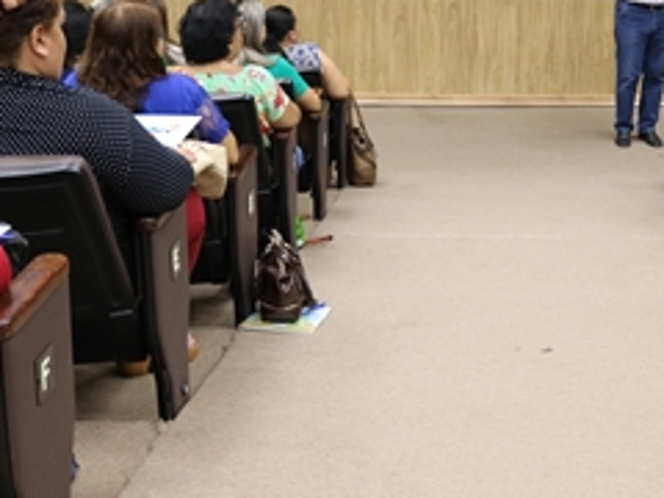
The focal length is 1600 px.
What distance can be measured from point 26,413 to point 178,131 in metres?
1.20

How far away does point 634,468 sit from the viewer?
3178 mm

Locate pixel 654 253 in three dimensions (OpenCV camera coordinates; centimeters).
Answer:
(100, 1, 494)

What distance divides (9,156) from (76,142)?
0.13m

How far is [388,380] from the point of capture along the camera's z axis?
3.75 metres

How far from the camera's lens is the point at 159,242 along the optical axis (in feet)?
10.9

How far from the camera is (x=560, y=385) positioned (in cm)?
369

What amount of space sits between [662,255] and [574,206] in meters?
0.82

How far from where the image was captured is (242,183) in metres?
4.06

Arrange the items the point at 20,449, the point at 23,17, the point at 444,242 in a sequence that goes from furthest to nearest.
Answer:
1. the point at 444,242
2. the point at 23,17
3. the point at 20,449

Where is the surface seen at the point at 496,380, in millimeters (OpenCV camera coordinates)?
(384, 306, 3730)

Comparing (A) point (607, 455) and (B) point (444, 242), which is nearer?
(A) point (607, 455)

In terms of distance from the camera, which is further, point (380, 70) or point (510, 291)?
point (380, 70)

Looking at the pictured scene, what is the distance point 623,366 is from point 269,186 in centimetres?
129

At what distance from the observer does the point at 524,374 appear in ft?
12.4

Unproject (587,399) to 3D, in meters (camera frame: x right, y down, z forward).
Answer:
(0.58, 0.34, 3.59)

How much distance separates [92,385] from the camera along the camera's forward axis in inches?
148

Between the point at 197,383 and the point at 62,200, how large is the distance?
0.93 m

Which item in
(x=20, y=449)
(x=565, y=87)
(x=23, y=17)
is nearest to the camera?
(x=20, y=449)

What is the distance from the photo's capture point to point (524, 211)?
5.57 m

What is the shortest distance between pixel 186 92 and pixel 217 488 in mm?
1112

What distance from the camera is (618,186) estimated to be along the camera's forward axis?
19.9 ft

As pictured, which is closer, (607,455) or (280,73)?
(607,455)
